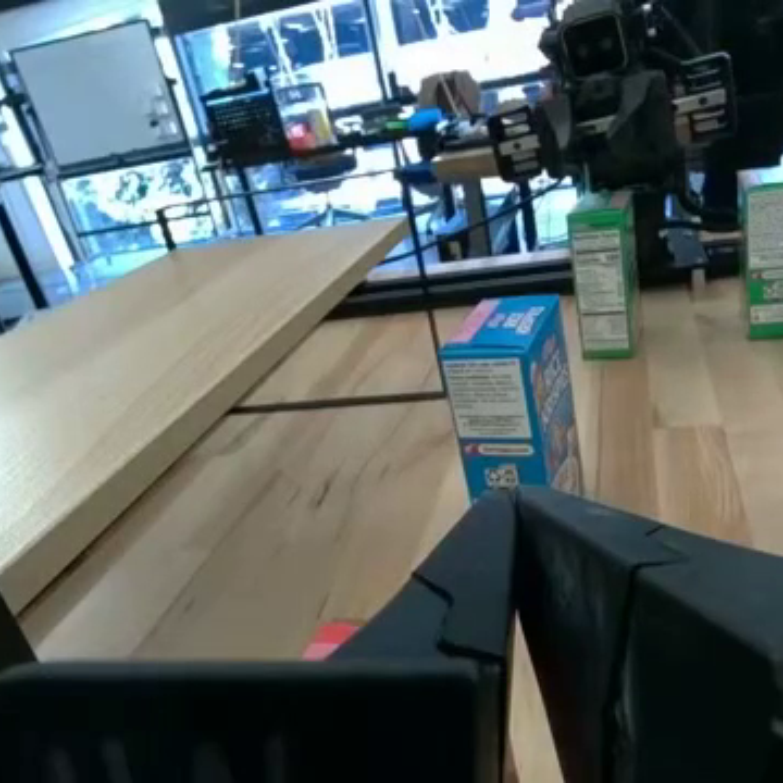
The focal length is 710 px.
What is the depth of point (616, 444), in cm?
45.6
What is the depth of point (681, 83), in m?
0.514
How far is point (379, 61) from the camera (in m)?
3.277
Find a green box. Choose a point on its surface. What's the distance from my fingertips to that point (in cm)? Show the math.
Where the fingertips would meet: pixel (508, 521), depth ≈ 11.0 cm
Green box: pixel (773, 188), depth ≈ 50.2 cm
Ahead = object depth − fingertip depth = 50.2 − 11.0 = 39.2 cm
Right of the fingertips ≈ 22.6 cm
Down from the fingertips ≈ -17.0 cm
Straight-line distance = √(ahead² + right² + down²) = √(39.2² + 22.6² + (-17.0)²) = 48.3 cm
